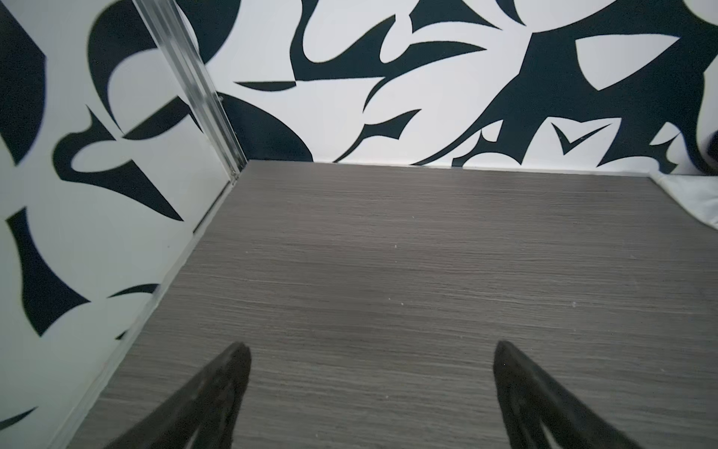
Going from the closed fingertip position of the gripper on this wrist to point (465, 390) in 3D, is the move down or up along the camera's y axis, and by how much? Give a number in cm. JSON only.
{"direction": "down", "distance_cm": 9.7}

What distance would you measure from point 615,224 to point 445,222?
22.3cm

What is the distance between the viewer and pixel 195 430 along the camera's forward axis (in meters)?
0.070

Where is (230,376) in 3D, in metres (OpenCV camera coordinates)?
(-0.045, 0.050, 0.083)

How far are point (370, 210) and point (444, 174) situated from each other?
143mm

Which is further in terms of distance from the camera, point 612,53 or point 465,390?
point 612,53

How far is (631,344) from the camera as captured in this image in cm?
24.2

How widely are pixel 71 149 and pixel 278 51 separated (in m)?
0.269

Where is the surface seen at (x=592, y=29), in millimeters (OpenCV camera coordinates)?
(291, -225, 322)

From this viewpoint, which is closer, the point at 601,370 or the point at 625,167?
the point at 601,370

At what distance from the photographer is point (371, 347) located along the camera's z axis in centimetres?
25.2

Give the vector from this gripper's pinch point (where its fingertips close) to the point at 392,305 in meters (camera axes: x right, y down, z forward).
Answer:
(0.029, 0.043, 0.186)

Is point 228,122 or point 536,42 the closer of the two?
point 536,42

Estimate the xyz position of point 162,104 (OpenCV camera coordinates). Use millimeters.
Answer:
(-294, -148, 359)

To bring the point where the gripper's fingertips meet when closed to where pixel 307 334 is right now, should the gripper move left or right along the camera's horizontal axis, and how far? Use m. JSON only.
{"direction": "left", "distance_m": 0.062}

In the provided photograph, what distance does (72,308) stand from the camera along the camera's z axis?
269mm

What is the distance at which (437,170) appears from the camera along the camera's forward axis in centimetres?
43.0

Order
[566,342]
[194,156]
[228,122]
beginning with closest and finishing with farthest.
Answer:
[566,342] → [194,156] → [228,122]

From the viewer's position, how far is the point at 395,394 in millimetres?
226

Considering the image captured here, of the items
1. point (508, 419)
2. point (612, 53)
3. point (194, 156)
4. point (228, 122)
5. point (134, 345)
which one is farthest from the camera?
point (228, 122)

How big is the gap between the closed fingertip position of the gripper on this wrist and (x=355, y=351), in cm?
17.5

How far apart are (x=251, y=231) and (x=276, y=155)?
19.8 cm

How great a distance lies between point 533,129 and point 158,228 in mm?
600

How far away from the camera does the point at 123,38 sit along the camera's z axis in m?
0.304

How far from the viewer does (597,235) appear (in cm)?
32.5

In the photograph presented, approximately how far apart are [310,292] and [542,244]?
0.296 meters

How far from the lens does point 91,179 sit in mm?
279
